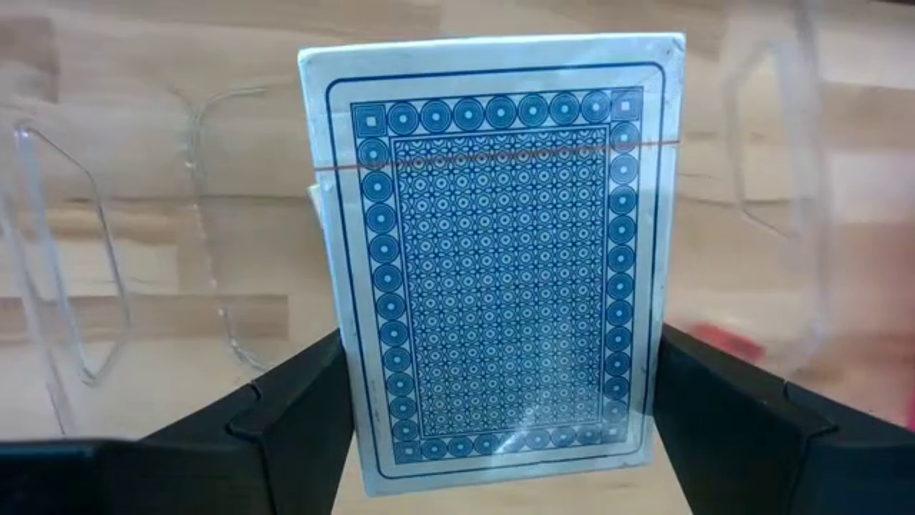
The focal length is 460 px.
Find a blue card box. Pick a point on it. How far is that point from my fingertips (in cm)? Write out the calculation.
Where the fingertips would meet: pixel (504, 342), depth ≈ 11.0 cm
Blue card box: pixel (493, 259), depth ≈ 8.2 cm
Ahead = object depth - fingertip depth = 8.2 - 11.0 = -2.8 cm
Right of the fingertips ≈ -0.4 cm
Down from the fingertips ≈ -1.9 cm
Straight-line distance = √(ahead² + right² + down²) = √((-2.8)² + (-0.4)² + (-1.9)²) = 3.4 cm
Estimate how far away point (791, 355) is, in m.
0.297
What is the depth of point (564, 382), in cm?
9.0
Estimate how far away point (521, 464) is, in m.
0.095
